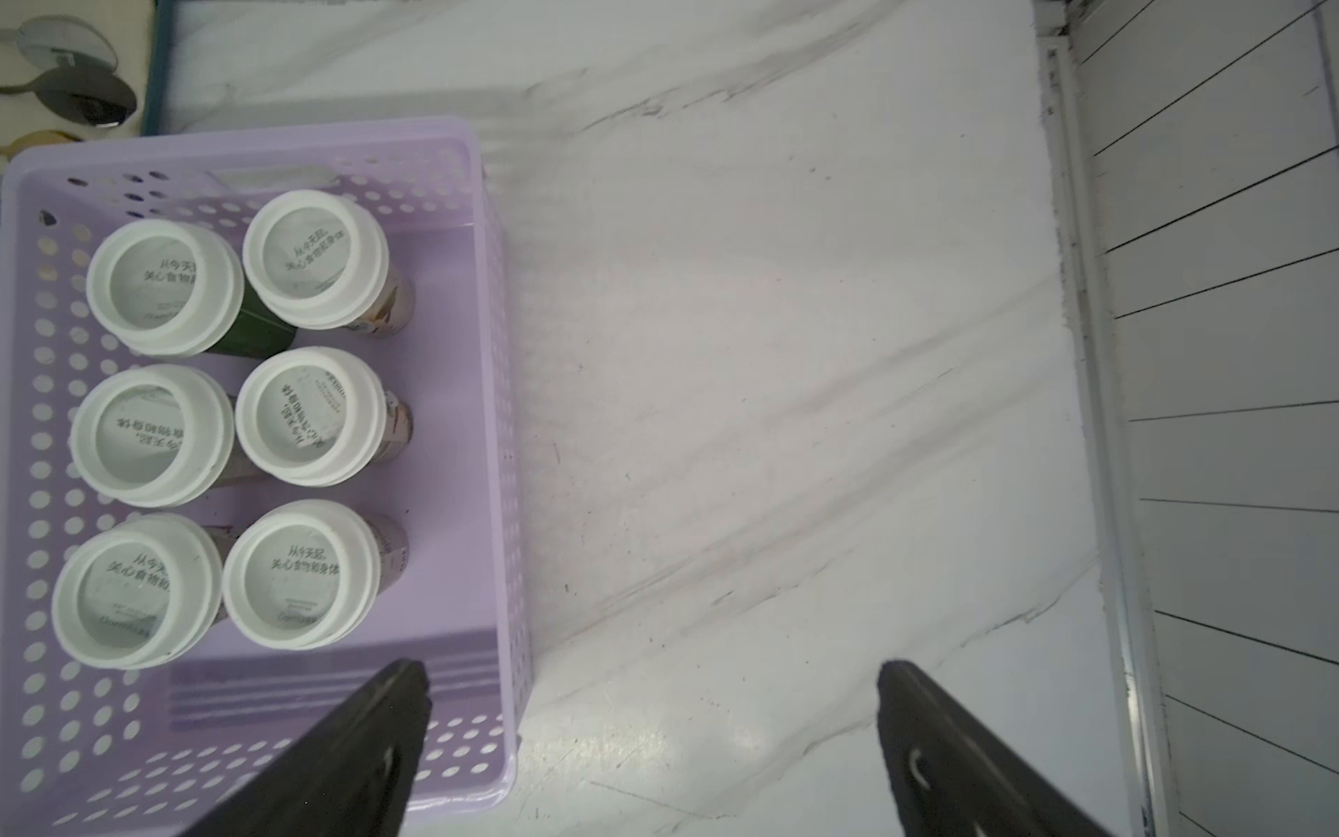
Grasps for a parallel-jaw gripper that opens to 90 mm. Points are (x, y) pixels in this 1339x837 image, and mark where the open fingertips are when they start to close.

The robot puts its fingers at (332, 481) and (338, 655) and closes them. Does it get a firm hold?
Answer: No

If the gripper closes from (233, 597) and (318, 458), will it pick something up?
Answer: No

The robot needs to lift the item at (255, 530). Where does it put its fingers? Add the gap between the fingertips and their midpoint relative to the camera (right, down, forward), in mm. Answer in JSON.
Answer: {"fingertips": [[321, 650], [391, 505]], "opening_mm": 81, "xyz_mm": [-165, 83, 263]}

